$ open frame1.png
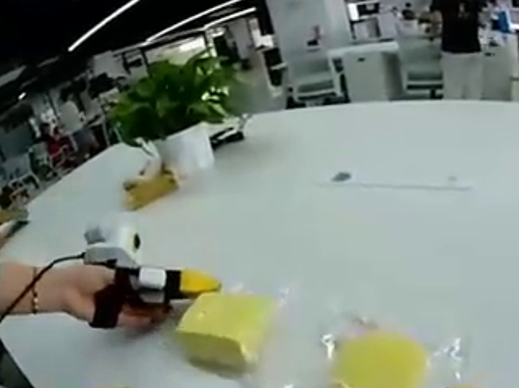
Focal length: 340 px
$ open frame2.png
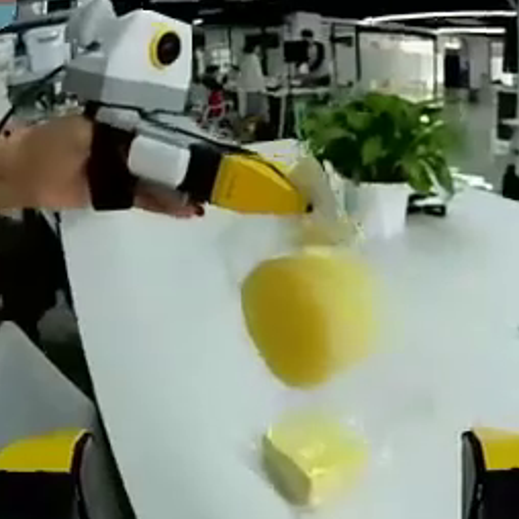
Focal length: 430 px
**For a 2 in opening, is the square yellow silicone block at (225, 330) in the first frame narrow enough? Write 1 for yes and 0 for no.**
0

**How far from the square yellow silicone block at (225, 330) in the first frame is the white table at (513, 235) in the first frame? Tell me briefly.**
Roughly 15.3 in.

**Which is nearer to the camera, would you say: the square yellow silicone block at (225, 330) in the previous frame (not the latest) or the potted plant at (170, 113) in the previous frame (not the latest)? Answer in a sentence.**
The closer one is the square yellow silicone block.

